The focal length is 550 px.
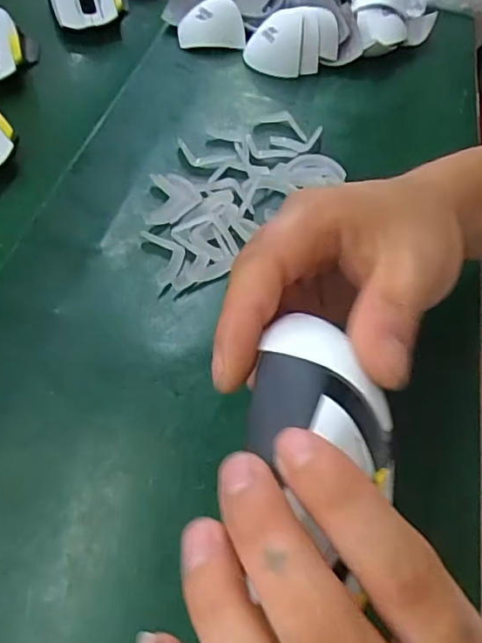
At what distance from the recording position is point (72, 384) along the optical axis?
301mm

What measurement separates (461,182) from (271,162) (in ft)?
0.606

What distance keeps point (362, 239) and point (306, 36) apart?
35.2 centimetres

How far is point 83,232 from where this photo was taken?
0.372 m

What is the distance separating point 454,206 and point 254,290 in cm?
12.5

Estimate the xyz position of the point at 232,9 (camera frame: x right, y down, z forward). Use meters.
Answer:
(-0.007, -0.275, 0.515)

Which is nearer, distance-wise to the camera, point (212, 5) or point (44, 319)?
point (44, 319)

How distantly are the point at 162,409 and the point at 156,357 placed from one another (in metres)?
0.035

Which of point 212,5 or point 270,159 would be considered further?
point 212,5

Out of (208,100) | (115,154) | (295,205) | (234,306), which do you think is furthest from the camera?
(208,100)

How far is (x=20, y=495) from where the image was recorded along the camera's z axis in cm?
26.3

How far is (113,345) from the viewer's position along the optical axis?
12.62 inches

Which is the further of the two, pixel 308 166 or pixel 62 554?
pixel 308 166

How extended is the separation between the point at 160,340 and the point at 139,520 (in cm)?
10.7

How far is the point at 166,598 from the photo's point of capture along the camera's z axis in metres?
0.240

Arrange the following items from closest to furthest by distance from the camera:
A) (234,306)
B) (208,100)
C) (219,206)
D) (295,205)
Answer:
(234,306)
(295,205)
(219,206)
(208,100)

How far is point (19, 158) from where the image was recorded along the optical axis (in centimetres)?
42.7

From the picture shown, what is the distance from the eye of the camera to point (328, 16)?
0.513m

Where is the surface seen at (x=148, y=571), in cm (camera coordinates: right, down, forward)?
(-4.2, 11.5, 24.6)

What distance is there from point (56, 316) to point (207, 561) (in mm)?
215

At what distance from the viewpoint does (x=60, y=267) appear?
1.157ft

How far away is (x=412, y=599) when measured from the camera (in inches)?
5.24

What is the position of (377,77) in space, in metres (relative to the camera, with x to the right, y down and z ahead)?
(0.125, -0.221, 0.520)
